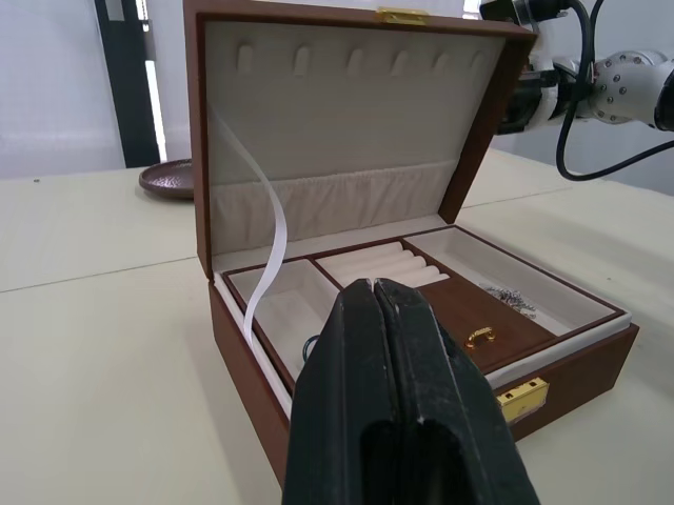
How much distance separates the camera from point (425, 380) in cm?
6.2

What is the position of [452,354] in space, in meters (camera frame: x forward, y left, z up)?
(0.069, -0.019, -0.017)

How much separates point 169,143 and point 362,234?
0.537 meters

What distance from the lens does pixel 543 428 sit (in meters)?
0.243

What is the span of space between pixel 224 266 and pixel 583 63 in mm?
333

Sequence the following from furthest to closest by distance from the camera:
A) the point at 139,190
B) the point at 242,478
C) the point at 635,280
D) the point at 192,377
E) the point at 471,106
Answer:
the point at 139,190 > the point at 635,280 > the point at 471,106 > the point at 192,377 > the point at 242,478

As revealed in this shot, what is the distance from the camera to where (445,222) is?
390 millimetres

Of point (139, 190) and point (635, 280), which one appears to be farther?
point (139, 190)

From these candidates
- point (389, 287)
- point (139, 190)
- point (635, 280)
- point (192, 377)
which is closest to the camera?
point (389, 287)

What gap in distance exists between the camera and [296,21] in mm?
212

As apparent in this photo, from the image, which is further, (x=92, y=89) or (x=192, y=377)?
(x=92, y=89)

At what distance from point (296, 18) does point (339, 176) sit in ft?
0.444

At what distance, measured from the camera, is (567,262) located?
1.448 feet

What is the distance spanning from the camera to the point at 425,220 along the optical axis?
385mm

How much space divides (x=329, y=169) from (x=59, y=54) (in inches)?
23.51

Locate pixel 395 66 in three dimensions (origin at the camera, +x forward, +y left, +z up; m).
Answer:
(0.276, -0.039, 0.122)

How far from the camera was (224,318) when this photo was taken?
0.851ft

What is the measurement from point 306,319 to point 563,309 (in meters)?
0.177

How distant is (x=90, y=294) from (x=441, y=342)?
0.378m

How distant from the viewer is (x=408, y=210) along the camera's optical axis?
0.376m

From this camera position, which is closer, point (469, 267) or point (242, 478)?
point (242, 478)

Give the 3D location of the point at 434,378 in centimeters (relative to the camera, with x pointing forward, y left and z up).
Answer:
(6.2, -1.5, -1.9)

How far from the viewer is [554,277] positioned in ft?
0.965
